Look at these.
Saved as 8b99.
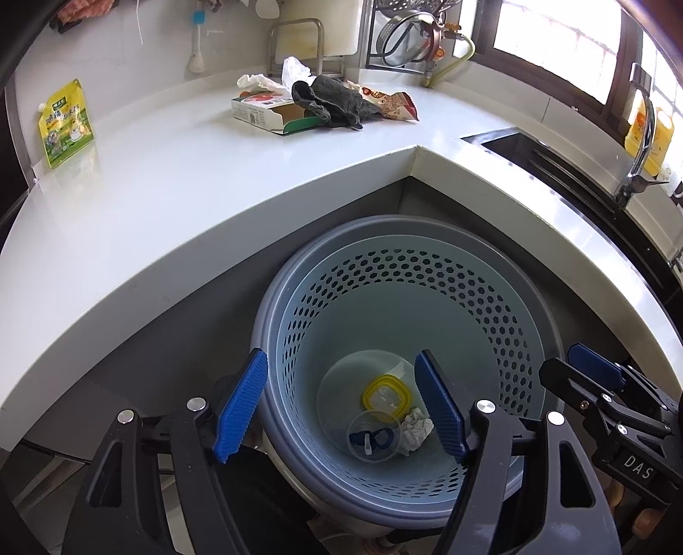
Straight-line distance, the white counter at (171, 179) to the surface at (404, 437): 0.411 meters.
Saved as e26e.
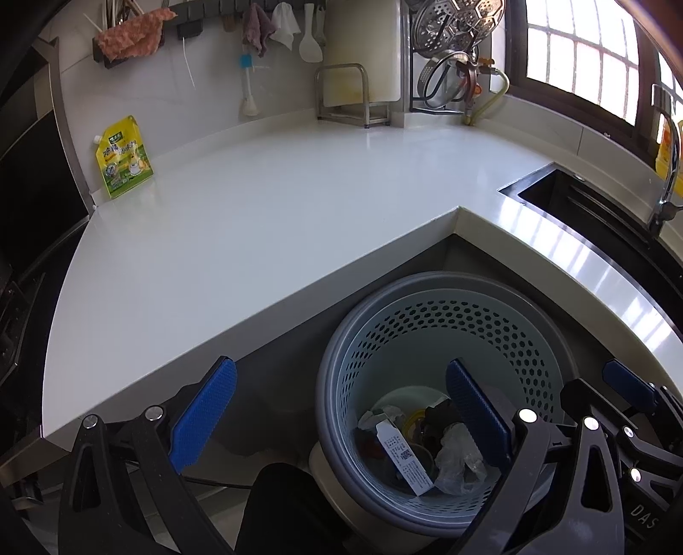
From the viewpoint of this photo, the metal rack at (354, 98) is 0.520 meters away.
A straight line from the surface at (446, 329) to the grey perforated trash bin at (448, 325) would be 0.009 meters long.
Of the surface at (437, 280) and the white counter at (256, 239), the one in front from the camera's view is the white counter at (256, 239).
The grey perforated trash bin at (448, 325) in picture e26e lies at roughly 0.326 meters from the camera.
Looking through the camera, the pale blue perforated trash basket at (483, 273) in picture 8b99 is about 0.255 meters away.
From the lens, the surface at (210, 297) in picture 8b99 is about 0.164 meters away.
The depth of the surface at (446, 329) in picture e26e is 0.331 meters.
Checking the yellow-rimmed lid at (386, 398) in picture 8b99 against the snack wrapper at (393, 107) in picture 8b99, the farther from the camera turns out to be the yellow-rimmed lid.
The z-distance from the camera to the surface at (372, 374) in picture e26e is 0.342 meters.
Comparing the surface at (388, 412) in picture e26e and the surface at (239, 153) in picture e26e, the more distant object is the surface at (239, 153) in picture e26e.
